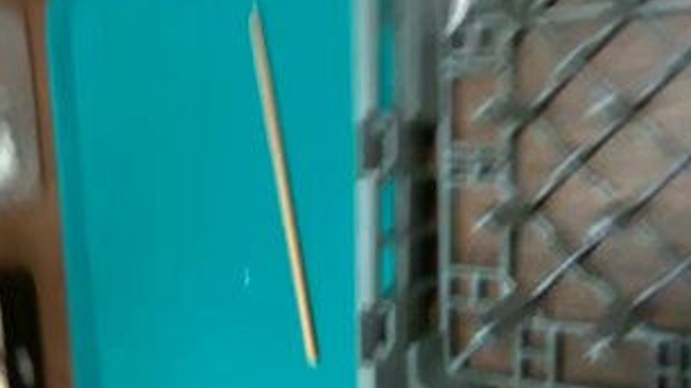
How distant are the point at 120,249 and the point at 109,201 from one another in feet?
0.129

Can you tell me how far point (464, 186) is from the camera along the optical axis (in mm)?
433

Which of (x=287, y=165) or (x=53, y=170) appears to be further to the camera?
(x=53, y=170)

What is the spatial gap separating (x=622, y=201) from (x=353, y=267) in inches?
6.68

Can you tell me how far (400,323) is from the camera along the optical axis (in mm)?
393

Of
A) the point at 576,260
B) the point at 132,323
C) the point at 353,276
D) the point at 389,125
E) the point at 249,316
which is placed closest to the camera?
the point at 389,125

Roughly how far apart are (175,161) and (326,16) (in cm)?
16.2

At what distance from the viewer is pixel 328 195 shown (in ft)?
1.585

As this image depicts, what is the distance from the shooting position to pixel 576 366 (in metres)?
0.412

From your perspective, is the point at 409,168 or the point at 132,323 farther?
the point at 132,323

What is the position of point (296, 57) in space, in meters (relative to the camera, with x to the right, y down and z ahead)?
(-0.033, -0.091, 0.489)

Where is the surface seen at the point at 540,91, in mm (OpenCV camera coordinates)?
(107, -57, 408)

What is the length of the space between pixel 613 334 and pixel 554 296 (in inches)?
1.44

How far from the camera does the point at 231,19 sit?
515mm

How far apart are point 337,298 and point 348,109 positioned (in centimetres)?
12.5

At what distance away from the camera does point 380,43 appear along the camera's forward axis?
0.367 m

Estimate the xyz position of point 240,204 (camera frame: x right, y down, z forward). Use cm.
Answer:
(-7.5, 0.7, 51.8)

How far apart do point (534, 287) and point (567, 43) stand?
0.136 m

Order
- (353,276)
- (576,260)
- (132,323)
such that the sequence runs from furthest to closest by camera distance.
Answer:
1. (132,323)
2. (353,276)
3. (576,260)

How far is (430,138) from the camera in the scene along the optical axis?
420mm

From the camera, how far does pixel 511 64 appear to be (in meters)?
0.415

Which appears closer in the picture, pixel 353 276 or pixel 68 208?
pixel 353 276

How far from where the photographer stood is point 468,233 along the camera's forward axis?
43.6 centimetres
